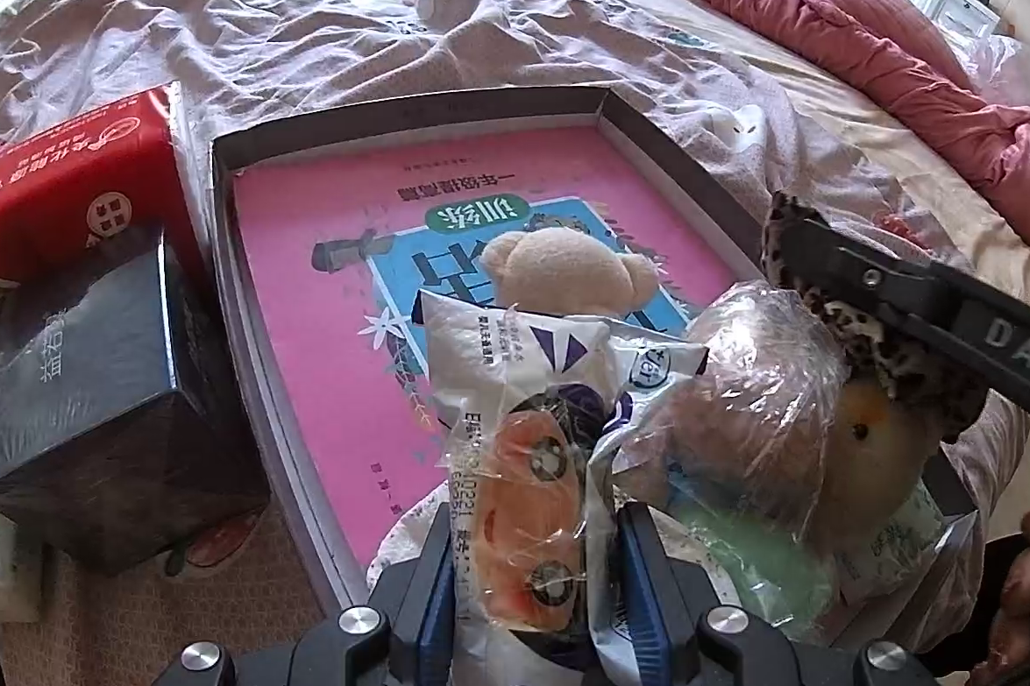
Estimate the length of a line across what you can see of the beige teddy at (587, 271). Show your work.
Real size ~ 6.2 cm
Opposite edges: (481, 266), (659, 276)
Size in the image = sqrt((659 - 481)**2 + (276 - 266)**2) = 178 px
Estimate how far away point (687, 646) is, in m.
0.073
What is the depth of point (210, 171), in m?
0.173
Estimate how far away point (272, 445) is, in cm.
12.7
